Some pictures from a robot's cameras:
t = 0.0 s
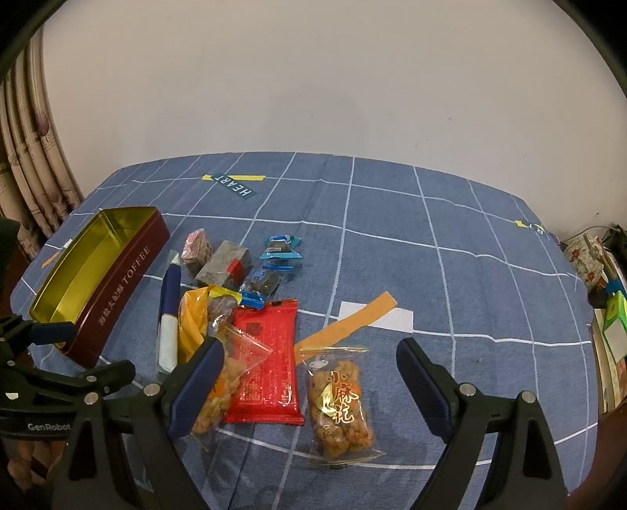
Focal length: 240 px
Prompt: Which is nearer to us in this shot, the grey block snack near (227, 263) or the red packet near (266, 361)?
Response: the red packet

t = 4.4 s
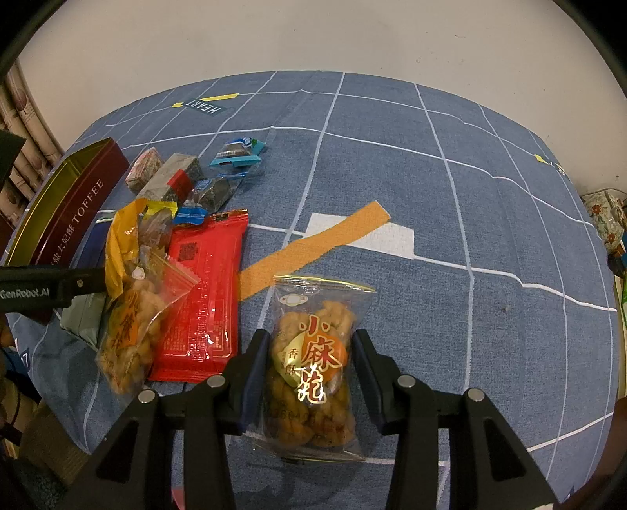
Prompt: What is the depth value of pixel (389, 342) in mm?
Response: 123 millimetres

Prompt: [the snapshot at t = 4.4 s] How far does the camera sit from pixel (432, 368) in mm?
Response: 114 millimetres

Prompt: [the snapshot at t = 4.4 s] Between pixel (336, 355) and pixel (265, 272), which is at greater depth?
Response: pixel (265, 272)

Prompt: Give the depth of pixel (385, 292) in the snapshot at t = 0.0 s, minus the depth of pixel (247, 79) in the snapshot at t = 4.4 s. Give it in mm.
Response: -90 millimetres

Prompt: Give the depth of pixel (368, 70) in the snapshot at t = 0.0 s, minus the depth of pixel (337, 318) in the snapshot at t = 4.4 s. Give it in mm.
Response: 201 millimetres

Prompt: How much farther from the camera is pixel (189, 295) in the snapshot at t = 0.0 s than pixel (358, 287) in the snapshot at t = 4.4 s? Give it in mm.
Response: 60 millimetres

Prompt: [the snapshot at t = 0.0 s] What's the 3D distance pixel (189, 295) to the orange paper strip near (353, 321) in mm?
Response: 150 millimetres

